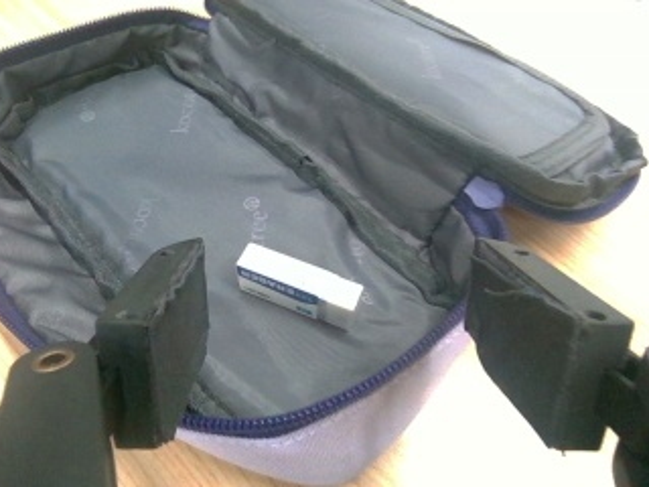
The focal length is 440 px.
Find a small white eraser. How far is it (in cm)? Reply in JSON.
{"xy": [299, 283], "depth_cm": 14.7}
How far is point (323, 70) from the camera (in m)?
0.188
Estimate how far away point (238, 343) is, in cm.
15.1
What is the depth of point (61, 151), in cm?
19.7
